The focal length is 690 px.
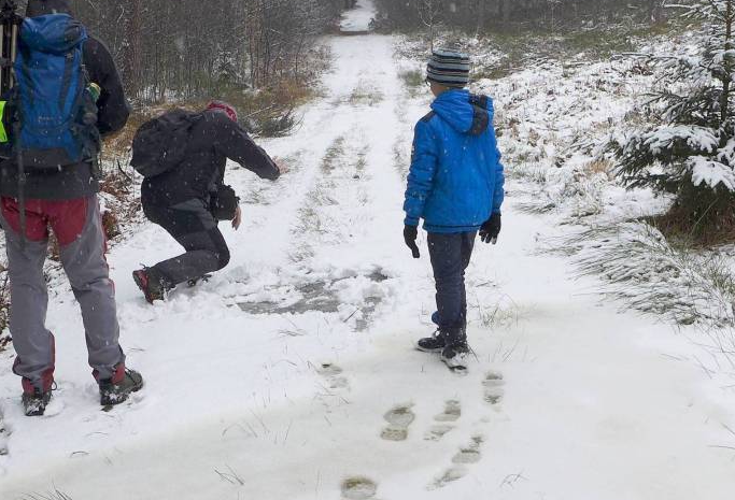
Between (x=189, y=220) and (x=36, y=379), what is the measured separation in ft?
6.88

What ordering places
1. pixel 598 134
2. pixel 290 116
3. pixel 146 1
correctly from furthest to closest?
pixel 146 1 > pixel 290 116 > pixel 598 134

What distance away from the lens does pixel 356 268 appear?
6.06 metres

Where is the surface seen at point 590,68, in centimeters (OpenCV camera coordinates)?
(611, -505, 1935)

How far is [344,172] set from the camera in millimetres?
10421

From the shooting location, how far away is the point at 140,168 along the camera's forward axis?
5.27 metres

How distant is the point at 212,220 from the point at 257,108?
38.9ft

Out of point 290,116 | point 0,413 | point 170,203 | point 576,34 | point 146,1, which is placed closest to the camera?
point 0,413

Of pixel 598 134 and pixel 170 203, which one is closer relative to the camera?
pixel 170 203

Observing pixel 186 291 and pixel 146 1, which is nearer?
pixel 186 291

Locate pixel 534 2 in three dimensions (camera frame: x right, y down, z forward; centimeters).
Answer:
(969, -1451, 4042)

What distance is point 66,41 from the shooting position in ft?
10.6

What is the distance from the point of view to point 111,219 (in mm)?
7303

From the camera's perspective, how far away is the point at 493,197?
4.30 meters

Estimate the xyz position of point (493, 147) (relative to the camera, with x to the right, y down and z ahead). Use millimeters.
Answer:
(743, -615, 4153)

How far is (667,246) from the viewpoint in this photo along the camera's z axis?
566 centimetres

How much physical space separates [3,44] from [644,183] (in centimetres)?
545

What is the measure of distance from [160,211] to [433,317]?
2443mm

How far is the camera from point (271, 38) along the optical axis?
23598 mm

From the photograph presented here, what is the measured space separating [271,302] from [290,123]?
9.96 m

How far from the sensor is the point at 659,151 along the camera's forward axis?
6152mm

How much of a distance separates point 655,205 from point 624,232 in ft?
4.79

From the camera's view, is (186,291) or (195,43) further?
(195,43)
